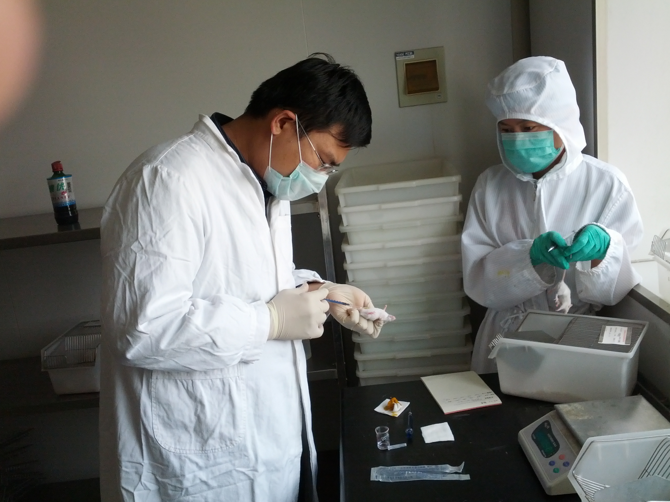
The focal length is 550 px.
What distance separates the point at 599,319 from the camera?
49.2 inches

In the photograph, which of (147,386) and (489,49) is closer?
(147,386)

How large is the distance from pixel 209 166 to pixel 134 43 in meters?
1.15

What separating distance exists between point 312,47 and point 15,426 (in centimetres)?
189

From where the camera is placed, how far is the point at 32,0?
6.33 feet

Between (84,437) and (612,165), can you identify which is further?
(84,437)

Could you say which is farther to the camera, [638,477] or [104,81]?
[104,81]

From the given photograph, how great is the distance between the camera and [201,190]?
40.8 inches

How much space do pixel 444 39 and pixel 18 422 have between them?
2.22 metres

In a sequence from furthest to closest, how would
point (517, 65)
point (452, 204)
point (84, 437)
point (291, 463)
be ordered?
1. point (84, 437)
2. point (452, 204)
3. point (517, 65)
4. point (291, 463)

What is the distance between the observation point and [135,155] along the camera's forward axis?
2.03 m

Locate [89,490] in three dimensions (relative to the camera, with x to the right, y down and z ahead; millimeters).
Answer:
(-988, 965, 2193)

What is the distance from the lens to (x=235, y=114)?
6.59 ft

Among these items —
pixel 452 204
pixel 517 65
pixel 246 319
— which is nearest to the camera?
pixel 246 319

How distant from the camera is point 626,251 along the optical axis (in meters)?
1.36

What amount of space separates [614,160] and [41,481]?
2.44m

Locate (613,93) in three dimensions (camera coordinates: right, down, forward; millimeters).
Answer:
(757, -429, 1481)

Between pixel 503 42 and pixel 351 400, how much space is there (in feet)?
4.48

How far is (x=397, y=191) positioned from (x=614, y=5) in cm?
76

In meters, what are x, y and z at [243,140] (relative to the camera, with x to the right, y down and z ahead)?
(-0.19, -0.24, 1.16)

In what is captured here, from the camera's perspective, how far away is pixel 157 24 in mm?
1937

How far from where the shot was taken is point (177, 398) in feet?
3.47

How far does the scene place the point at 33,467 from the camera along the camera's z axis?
87.8 inches
